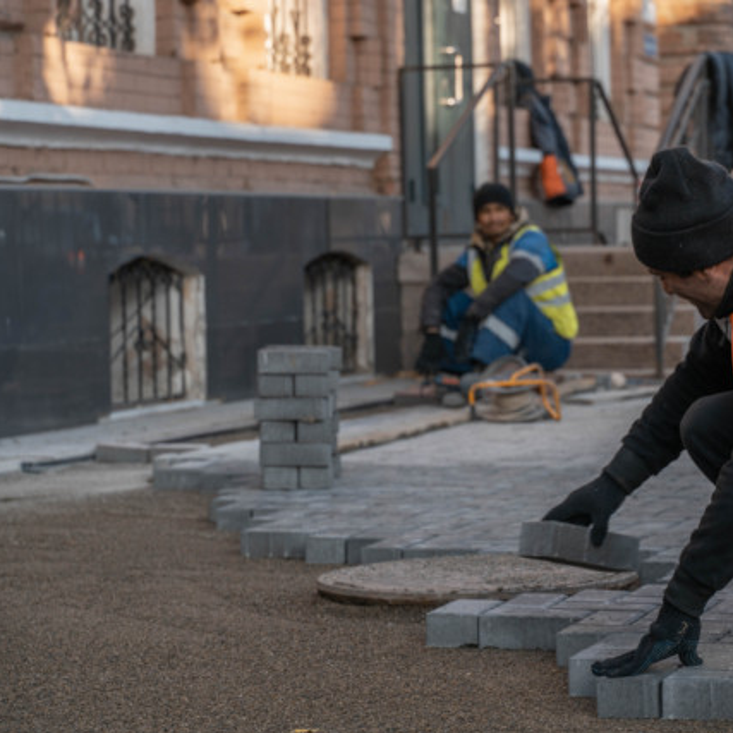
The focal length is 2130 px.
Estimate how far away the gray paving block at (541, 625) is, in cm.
568.8
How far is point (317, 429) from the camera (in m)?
8.70
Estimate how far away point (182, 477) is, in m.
9.28
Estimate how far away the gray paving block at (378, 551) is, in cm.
703.9
